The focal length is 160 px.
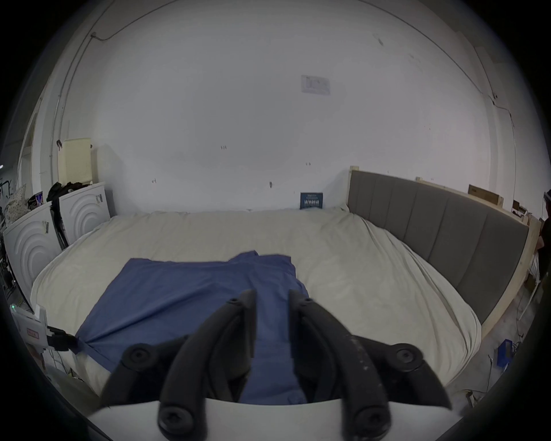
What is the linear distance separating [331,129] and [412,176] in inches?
37.63

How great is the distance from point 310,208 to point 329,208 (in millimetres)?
158

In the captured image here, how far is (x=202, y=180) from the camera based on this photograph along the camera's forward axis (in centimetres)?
113.0

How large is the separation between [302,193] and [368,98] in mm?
1004

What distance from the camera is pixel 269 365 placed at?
22.8 cm

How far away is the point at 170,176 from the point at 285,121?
98.0cm

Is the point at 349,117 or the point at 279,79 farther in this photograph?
the point at 349,117

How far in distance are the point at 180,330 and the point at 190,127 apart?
4.119 ft

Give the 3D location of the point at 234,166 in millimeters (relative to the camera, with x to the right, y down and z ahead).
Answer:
(-298, -394, 1111)

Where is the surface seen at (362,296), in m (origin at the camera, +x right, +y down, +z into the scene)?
(0.237, 0.207, 0.377)

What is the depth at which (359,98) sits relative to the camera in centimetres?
94.7

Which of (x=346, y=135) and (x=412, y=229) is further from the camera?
(x=346, y=135)

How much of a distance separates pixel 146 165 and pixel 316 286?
1507 mm

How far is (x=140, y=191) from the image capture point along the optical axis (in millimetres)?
1114

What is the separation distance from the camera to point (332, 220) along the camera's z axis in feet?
2.976

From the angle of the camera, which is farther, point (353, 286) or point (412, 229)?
point (412, 229)

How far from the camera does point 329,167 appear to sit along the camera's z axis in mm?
1144

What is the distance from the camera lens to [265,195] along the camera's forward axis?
1.196 meters

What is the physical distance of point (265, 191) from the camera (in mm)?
1185

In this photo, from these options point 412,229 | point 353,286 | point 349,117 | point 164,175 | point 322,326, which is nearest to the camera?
point 322,326

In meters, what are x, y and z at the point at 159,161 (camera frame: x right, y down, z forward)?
(-0.938, -0.482, 1.048)

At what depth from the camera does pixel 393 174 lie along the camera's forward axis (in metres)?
1.169

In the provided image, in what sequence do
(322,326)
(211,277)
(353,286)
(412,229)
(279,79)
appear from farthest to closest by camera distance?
(279,79) > (412,229) > (211,277) > (353,286) > (322,326)
